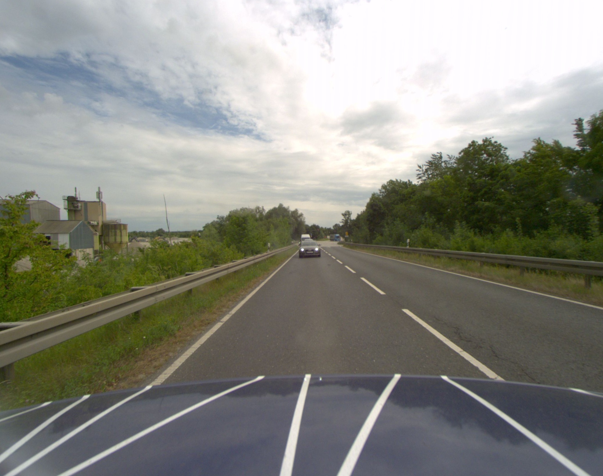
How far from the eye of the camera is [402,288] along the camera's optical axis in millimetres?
8211

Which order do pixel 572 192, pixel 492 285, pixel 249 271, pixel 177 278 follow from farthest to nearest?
pixel 572 192, pixel 249 271, pixel 177 278, pixel 492 285

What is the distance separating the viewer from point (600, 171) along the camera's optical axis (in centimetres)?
1500

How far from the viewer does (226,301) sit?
7.01m

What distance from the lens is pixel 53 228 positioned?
212ft

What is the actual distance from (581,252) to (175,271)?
14.2 meters

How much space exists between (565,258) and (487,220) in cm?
1381

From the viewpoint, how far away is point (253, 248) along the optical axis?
21.5m

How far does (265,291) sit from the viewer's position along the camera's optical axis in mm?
8497

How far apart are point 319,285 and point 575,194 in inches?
778

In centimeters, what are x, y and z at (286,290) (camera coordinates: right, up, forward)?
(-48, -172, 866)

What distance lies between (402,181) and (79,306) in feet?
163

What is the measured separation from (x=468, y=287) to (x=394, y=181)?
142ft

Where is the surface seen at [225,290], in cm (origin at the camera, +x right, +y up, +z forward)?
(-229, -159, 801)

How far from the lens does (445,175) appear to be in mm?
34631

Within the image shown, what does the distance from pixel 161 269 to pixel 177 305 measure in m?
4.17

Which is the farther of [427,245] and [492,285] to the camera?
[427,245]

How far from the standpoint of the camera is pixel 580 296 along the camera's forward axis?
5.97m

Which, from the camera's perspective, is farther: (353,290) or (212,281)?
(353,290)

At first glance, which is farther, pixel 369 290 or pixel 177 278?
pixel 177 278

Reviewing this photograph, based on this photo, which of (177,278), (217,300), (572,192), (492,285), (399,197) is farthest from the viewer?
(399,197)

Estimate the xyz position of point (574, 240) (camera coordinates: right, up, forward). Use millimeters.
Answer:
(9691, -109, 9151)

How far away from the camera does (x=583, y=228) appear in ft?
31.4
